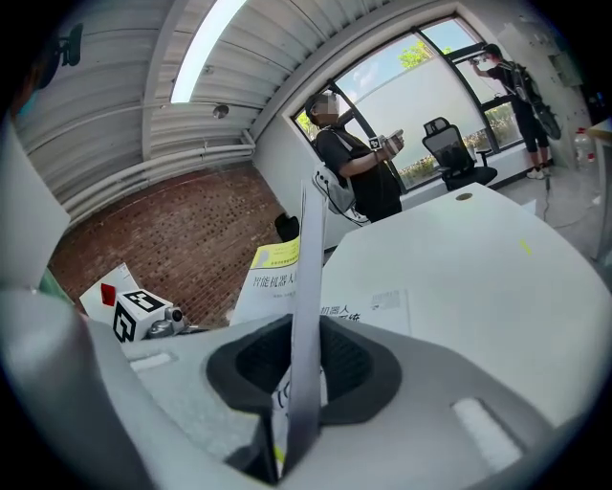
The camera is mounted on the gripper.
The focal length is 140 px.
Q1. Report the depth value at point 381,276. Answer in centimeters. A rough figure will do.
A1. 30 cm.

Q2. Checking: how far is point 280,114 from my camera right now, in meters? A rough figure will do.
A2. Roughly 1.91 m from the viewpoint.

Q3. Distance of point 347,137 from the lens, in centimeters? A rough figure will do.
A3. Approximately 74 cm.

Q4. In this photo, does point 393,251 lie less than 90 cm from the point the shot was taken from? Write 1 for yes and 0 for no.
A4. 1

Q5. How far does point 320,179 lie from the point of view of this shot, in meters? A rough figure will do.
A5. Its depth is about 0.95 m.

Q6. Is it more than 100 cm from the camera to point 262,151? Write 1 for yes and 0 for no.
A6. 1

